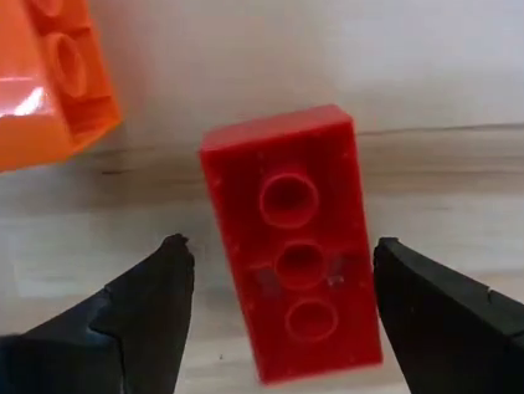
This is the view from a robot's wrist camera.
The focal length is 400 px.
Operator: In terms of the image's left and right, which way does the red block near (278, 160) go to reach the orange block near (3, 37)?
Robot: Left
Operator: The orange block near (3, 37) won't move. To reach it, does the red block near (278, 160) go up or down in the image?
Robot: Up
